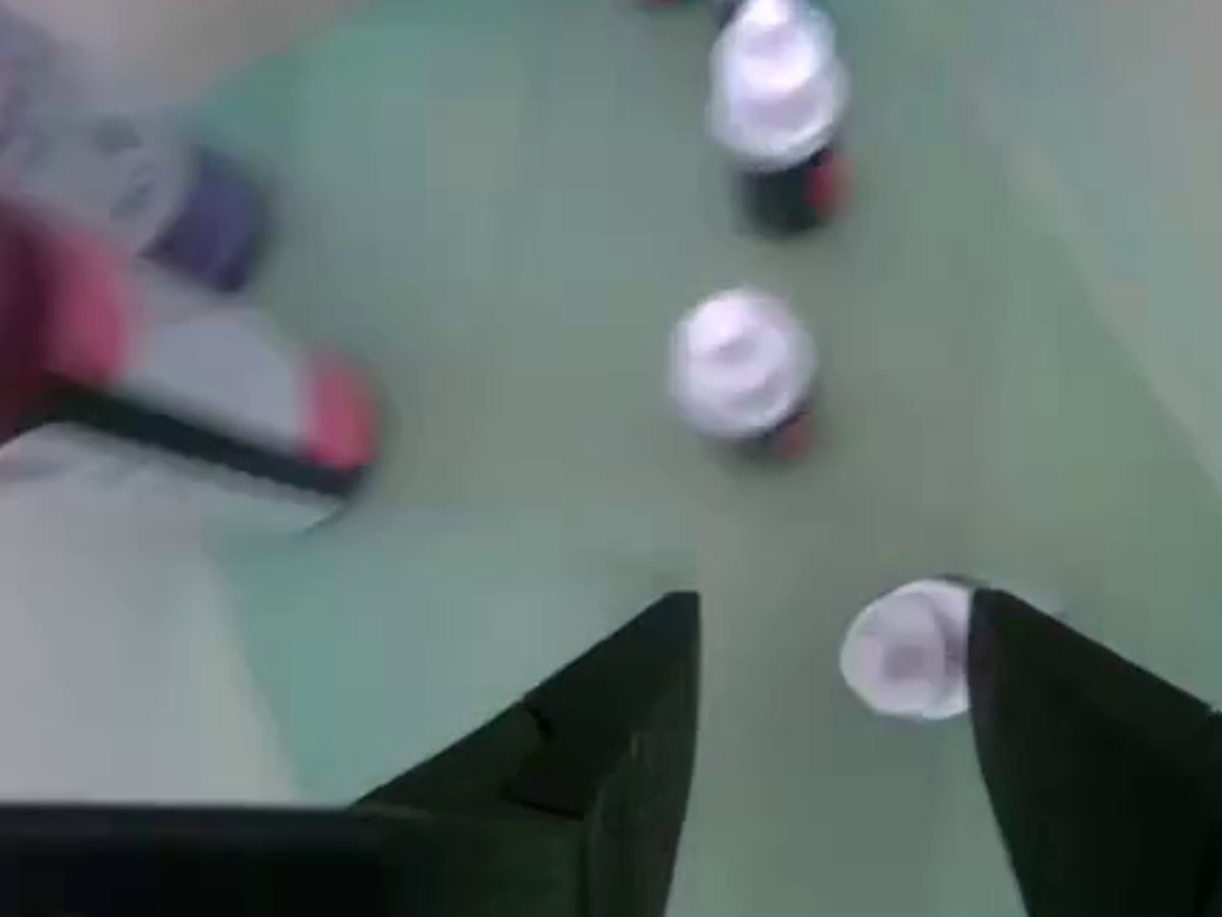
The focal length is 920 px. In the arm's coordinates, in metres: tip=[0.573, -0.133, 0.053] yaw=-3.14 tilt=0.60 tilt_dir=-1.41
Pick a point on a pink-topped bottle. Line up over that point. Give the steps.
Pink-topped bottle: pixel (49, 371)
Going straight down, the gripper lands at: (842, 662)
Gap right in the image ≈ -0.086 m
Gap up in the image ≈ 0.028 m
Image right, in the arm's axes = (cos(yaw), sin(yaw)) = (cos(-3.14), sin(-3.14)) = (-1.000, -0.002)
Image up, in the arm's axes = (-sin(yaw), cos(yaw)) = (0.002, -1.000)
Move = gap right * image right + gap up * image up = -0.086 * (-1.000, -0.002) + 0.028 * (0.002, -1.000) = (0.086, -0.028) m
Goal = tip + move = (0.573, -0.133) + (0.086, -0.028) = (0.659, -0.161) m
Length of the move = sqrt(0.086^2 + (-0.028)^2) = 0.090 m
Lined up before the move (within 0.02 m)? 0.090 >= 0.02, so no
